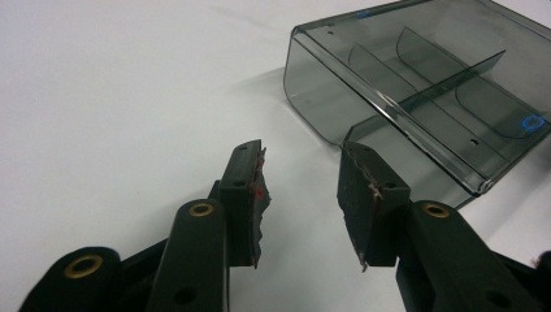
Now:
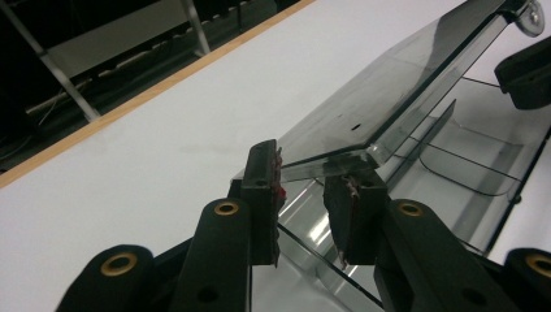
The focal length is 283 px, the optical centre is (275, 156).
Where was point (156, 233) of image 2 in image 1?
[173, 67]
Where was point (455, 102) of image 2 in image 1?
[504, 52]
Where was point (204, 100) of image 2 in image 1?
out of view
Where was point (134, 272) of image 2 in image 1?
on the gripper
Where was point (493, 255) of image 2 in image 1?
[499, 182]
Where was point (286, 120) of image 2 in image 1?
hidden
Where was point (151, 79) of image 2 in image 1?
out of view
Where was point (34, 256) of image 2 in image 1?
[22, 43]
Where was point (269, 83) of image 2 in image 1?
out of view
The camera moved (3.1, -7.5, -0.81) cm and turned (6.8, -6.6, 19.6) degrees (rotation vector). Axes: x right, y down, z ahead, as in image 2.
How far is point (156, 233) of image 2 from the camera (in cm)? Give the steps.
Same point in image 1: (173, 67)
Lens distortion: small
Without the rotation = (173, 67) rotated by (-6.8, 6.6, -19.6) degrees = (193, 136)
Parallax in y = 136 - 233 = -97 px
Pixels from centre = 136 - 156 = -20 px
Depth = (focal length * move down - pixels from centre * move ahead) / parallax = (283 * (-7.5) - (-20) * (-0.81)) / (-97) = (-2122.5 - 16.2) / (-97) = -2138.7 / (-97) = 22.0 cm
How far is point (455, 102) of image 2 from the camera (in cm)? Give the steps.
Same point in image 1: (504, 52)
Lens distortion: small
Without the rotation = (504, 52) rotated by (-6.8, 6.6, -19.6) degrees = (501, 2)
Parallax in y = 2 - 102 = -100 px
Pixels from centre = 2 - 156 = -154 px
Depth = (focal length * move down - pixels from centre * move ahead) / parallax = (283 * (-7.5) - (-154) * (-0.81)) / (-100) = (-2122.5 - 124.74) / (-100) = -2247.24 / (-100) = 22.5 cm
